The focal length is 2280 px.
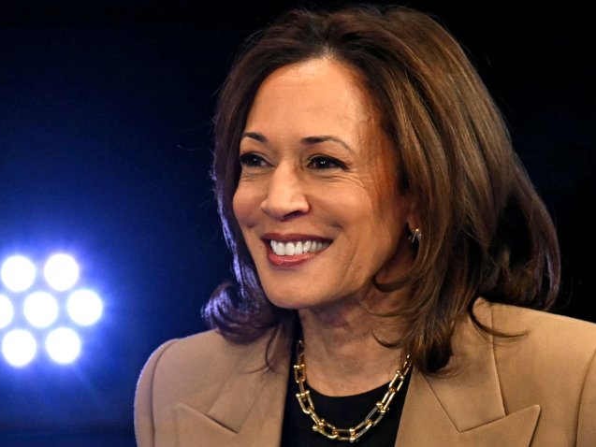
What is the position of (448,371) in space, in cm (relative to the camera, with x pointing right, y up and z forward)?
(29, -28, 438)

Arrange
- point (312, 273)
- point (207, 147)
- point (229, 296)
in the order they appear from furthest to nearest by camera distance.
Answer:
1. point (207, 147)
2. point (229, 296)
3. point (312, 273)

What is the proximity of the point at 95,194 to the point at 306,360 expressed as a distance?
2.40 m

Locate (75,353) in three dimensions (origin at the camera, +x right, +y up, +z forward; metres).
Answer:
(-0.70, -0.41, 7.19)

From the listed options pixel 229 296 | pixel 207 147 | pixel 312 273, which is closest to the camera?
pixel 312 273

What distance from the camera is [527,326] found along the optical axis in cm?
437

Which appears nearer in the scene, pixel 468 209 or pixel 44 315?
pixel 468 209

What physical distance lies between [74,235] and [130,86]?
53 centimetres

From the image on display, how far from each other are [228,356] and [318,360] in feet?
1.39

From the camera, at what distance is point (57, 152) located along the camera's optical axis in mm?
7161

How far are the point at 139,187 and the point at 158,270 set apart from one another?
268mm

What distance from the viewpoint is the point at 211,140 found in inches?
269

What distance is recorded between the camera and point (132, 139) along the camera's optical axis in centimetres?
707

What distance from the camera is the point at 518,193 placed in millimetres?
4695

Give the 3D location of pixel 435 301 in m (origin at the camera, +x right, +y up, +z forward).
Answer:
(0.27, -0.15, 4.47)

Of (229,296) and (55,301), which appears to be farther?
(55,301)

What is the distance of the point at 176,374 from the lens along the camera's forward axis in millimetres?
5227

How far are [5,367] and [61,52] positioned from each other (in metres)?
1.05

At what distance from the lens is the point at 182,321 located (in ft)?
23.2

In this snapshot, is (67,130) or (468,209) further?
(67,130)

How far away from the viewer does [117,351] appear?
7.19 meters

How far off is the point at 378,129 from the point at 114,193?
9.24 feet

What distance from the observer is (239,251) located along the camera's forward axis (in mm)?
5057
